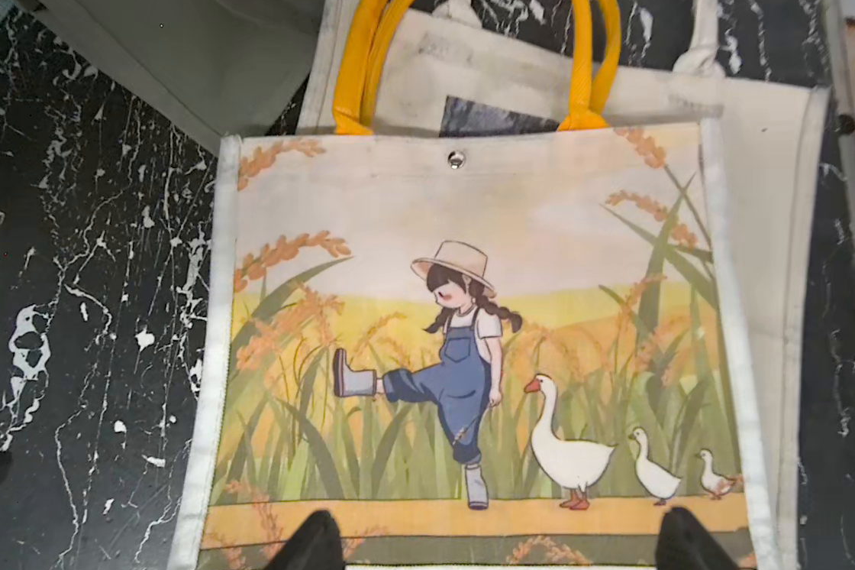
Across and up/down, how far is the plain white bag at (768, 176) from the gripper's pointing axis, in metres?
right by 0.179 m / down by 0.032 m
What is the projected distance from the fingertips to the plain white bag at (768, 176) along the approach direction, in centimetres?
about 27.4 cm
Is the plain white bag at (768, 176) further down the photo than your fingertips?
no
